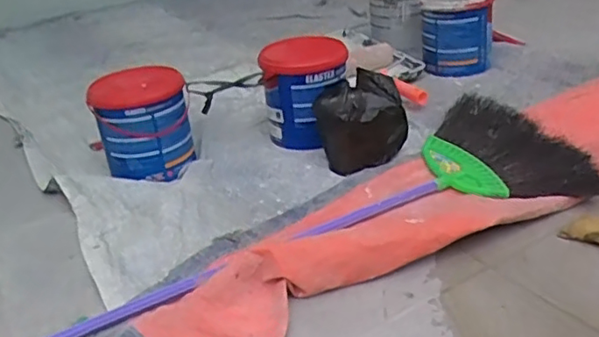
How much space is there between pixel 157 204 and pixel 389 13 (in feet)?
2.89

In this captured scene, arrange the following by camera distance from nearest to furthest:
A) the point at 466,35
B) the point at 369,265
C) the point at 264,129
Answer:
the point at 369,265 < the point at 264,129 < the point at 466,35

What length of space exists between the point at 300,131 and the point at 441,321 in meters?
0.55

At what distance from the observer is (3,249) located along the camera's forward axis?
1.00 metres

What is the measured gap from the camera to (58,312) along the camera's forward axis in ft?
2.82

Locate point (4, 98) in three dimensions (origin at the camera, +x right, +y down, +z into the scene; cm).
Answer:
(-80.8, -19.1, 166.6)

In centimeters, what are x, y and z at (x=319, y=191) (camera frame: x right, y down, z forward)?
(3.4, 4.1, 106.2)

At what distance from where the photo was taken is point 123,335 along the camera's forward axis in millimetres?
764

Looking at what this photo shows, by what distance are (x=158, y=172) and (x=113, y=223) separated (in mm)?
157

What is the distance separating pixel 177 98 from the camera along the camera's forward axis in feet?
3.75

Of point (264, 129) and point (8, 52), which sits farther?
point (8, 52)

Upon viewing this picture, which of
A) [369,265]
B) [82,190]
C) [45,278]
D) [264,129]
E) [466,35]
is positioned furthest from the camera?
[466,35]

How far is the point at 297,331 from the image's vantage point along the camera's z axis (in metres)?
0.77

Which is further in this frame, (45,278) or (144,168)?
(144,168)

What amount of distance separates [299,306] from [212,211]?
273 millimetres

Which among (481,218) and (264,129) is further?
(264,129)

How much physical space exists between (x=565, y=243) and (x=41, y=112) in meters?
1.25

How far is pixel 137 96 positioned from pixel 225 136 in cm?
24.1

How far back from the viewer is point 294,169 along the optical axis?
112.3cm

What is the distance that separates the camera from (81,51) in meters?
2.01

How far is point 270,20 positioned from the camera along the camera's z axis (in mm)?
2109

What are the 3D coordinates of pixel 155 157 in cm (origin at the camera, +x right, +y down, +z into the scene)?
(-26.8, -2.0, 112.9)

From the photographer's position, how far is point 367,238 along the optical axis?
827mm
